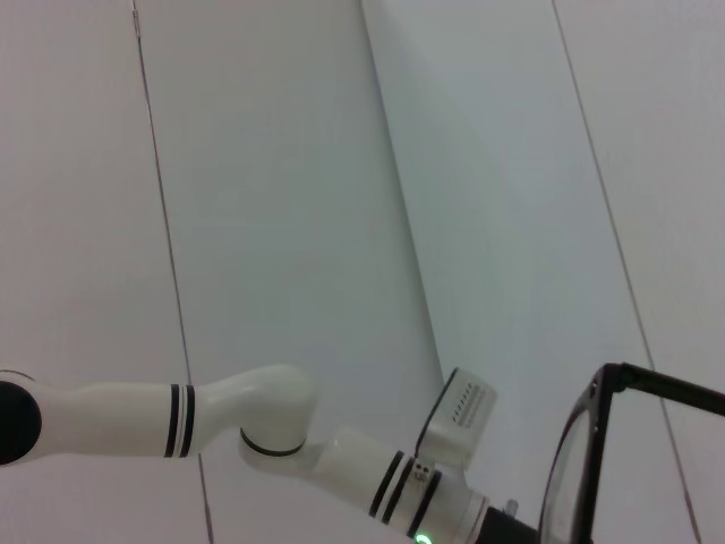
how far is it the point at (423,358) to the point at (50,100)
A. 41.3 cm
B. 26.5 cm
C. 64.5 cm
C
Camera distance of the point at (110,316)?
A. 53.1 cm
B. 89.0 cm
B
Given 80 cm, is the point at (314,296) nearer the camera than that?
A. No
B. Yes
A
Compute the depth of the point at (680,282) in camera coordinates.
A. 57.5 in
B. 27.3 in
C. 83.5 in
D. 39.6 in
B
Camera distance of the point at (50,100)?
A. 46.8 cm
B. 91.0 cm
B
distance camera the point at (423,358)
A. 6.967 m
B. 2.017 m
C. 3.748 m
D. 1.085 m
D
